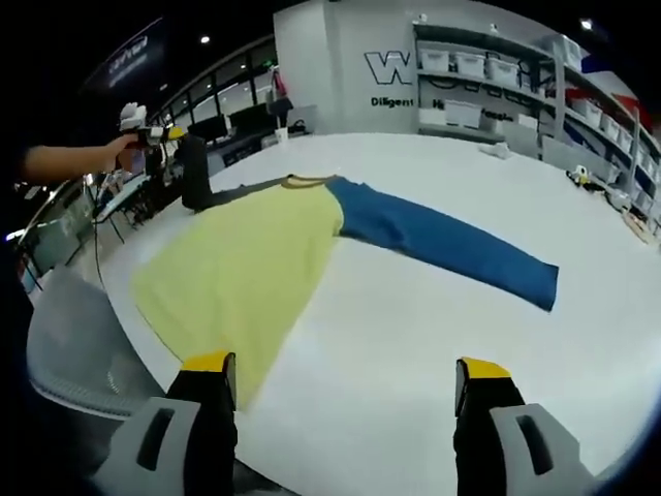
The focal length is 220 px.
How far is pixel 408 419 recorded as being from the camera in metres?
0.120

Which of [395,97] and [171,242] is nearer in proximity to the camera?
[171,242]

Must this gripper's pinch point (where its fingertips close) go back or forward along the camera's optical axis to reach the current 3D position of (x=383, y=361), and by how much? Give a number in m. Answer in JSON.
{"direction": "forward", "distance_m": 0.032}

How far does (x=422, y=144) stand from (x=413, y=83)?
1.964 metres

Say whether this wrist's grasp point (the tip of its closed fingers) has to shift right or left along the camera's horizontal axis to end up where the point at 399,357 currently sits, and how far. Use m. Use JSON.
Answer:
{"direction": "right", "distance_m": 0.035}

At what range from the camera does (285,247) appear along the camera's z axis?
288 mm

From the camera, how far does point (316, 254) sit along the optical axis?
10.39 inches

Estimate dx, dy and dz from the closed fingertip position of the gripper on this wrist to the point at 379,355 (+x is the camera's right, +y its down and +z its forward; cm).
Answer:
(1.9, 2.4, 3.6)

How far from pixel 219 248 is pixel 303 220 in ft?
0.469

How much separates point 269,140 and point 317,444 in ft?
8.540

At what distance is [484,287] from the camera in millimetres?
199

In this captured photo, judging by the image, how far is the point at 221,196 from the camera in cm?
47.3

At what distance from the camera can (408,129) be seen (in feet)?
7.236

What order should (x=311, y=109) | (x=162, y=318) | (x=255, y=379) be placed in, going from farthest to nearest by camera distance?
(x=311, y=109), (x=162, y=318), (x=255, y=379)

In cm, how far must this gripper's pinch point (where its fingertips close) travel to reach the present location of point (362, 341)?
5.2

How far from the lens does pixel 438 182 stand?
0.417 m

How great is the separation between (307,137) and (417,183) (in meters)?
0.870

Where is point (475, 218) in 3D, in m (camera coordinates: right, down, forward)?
(0.215, -0.065, 0.303)

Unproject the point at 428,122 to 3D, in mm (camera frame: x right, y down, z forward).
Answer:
(797, -1271, 1641)

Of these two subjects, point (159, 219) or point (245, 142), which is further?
point (245, 142)

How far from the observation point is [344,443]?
0.111 m

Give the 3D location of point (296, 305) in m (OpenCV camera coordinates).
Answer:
(-0.045, 0.047, 0.212)

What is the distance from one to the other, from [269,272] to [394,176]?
35.0 cm

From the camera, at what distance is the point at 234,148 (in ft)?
6.432

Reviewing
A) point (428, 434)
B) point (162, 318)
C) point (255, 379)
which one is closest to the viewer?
point (428, 434)

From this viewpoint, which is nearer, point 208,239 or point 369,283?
point 369,283

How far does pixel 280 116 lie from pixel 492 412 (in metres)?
2.938
